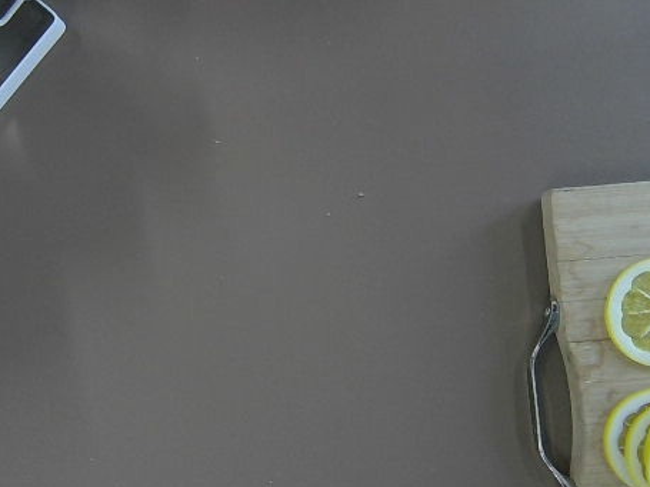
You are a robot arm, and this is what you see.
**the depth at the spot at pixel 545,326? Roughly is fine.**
It's roughly 15 inches from the lens.

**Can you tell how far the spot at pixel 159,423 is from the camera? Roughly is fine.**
About 15 inches.

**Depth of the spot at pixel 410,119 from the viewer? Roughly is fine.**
Roughly 15 inches from the viewpoint.

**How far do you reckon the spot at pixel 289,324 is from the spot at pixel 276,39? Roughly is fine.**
Roughly 7 inches in a straight line.

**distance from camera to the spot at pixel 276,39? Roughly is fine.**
The camera is 15 inches from the spot at pixel 276,39.

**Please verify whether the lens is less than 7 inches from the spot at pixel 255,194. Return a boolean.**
false

